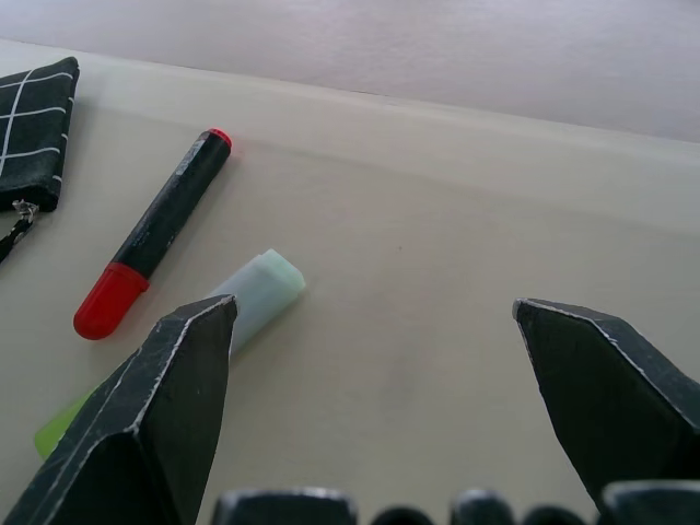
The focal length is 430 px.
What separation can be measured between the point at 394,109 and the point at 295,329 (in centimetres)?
13.4

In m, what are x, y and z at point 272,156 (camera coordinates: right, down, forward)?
(-0.037, -0.055, 0.225)

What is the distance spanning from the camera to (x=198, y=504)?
69 millimetres

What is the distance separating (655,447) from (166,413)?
0.229ft

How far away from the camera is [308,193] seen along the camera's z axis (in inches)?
8.19

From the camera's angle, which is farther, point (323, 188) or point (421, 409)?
point (323, 188)

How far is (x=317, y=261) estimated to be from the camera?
186 mm

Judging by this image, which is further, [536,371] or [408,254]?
[408,254]

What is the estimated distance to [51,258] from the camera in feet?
0.69

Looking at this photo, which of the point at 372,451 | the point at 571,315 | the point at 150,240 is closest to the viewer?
the point at 571,315

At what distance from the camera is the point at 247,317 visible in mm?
171

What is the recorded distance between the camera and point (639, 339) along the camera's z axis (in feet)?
0.23

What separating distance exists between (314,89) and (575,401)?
0.22 metres

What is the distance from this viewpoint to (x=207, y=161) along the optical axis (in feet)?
0.71

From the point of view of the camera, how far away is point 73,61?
286 millimetres

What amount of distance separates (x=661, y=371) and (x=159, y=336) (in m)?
0.08

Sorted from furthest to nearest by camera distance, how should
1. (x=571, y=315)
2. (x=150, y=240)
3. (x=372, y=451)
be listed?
(x=150, y=240), (x=372, y=451), (x=571, y=315)

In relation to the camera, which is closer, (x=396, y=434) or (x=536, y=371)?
(x=536, y=371)

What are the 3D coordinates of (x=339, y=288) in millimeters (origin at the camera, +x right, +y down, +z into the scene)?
(-2, 11, 178)

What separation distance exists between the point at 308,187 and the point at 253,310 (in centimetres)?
7.0

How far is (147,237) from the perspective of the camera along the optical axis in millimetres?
193

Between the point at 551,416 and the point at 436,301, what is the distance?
82mm

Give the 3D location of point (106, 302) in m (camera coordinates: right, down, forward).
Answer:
(-0.100, 0.017, 0.181)
